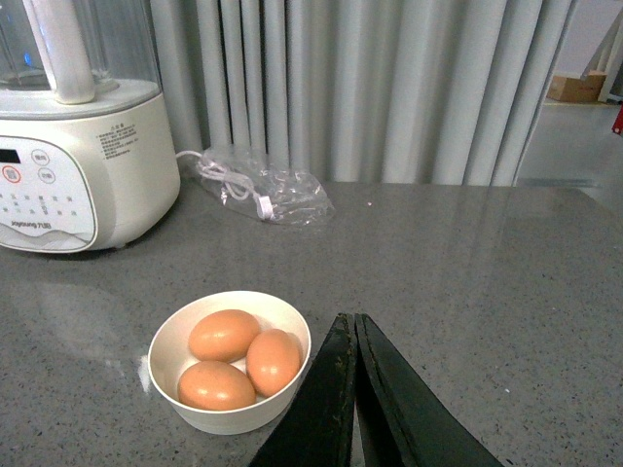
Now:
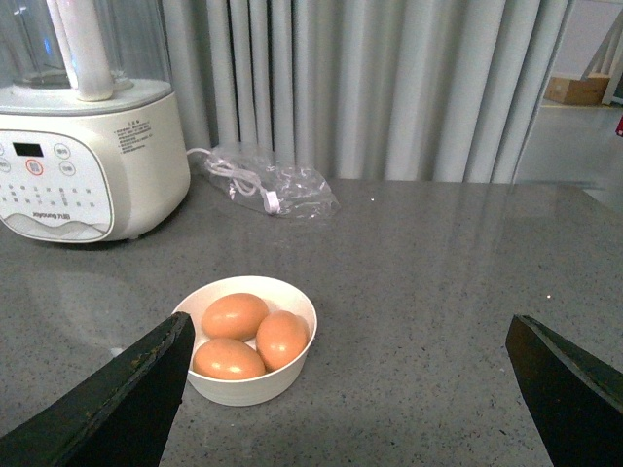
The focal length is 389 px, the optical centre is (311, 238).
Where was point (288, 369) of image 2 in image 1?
[279, 396]
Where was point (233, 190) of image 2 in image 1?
[224, 194]
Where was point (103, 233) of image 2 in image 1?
[87, 242]
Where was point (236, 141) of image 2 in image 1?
[228, 143]
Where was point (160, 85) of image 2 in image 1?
[146, 86]
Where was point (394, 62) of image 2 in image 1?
[392, 62]
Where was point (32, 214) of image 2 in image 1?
[11, 223]
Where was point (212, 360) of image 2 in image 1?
[198, 386]
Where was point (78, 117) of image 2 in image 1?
[57, 121]
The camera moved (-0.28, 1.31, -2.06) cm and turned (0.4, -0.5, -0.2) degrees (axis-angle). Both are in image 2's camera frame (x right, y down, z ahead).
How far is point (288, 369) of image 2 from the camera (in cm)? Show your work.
In image 1: (279, 396)
Lens distortion: small
Corrected for the turn = (279, 396) rotated by (-0.4, 0.5, 0.2) degrees = (282, 399)
Disparity in y = 399 - 369 = 30 px
Pixels from centre = 399 - 238 = 161 px
Depth = (focal length * move down - pixels from centre * move ahead) / disparity = (389 * 1.31 - 161 * (-2.06)) / 30 = (509.59 - (-331.66)) / 30 = 841.25 / 30 = 28.0 cm
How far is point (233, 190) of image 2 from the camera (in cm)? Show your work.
In image 1: (224, 194)
Lens distortion: small
Corrected for the turn = (224, 194) rotated by (-0.4, 0.5, 0.2) degrees = (228, 197)
Disparity in y = 197 - 190 = 7 px, too small to triangulate
Depth ≈ 62.4 cm
